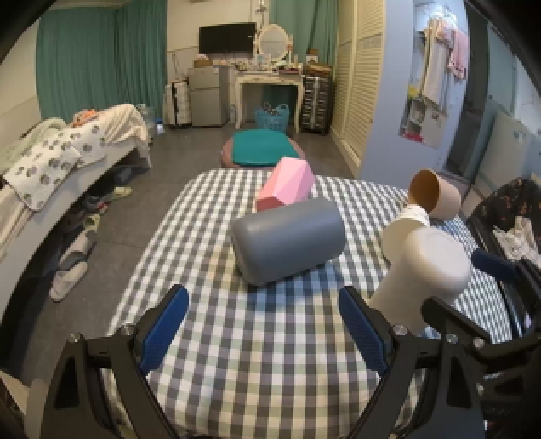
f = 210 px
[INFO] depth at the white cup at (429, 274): 105mm
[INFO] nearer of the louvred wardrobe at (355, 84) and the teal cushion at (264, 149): the teal cushion
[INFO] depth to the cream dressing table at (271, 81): 1811mm
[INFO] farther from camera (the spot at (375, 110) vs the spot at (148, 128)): the spot at (148, 128)
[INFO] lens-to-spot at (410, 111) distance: 923mm
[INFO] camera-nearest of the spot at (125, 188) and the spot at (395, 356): the spot at (395, 356)
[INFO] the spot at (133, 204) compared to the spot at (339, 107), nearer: the spot at (133, 204)
